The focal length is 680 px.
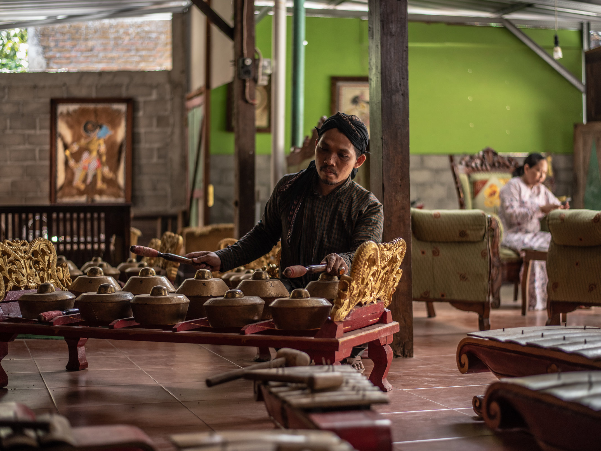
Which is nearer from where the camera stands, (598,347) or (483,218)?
(598,347)

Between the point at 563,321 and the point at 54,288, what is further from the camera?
the point at 563,321

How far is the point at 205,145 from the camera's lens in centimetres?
799

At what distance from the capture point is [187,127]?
960 centimetres

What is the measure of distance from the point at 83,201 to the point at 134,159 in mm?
933

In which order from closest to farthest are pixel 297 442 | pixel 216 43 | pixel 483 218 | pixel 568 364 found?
pixel 297 442 < pixel 568 364 < pixel 483 218 < pixel 216 43

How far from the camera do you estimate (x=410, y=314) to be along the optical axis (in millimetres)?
3765

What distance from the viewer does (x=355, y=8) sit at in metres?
9.24

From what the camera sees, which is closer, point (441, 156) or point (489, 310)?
point (489, 310)

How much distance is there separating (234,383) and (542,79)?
8332 mm

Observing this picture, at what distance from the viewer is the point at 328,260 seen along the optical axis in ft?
8.61

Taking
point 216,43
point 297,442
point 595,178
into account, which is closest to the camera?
point 297,442

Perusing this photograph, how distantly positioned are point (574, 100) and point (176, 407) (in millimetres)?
8980

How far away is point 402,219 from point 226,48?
430 cm

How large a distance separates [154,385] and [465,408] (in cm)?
133

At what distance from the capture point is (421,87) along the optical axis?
31.5 ft

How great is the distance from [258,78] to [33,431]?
15.1ft

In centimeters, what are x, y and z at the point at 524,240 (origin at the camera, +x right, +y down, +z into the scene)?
(195, 13, 588)

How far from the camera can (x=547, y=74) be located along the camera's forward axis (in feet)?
32.5

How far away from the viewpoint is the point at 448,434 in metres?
2.23

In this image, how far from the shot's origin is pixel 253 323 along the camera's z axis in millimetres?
2521

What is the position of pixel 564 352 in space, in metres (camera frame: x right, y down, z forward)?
(0.84, 0.41, 2.14)

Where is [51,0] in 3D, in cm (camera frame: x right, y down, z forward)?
(-307, -277, 845)
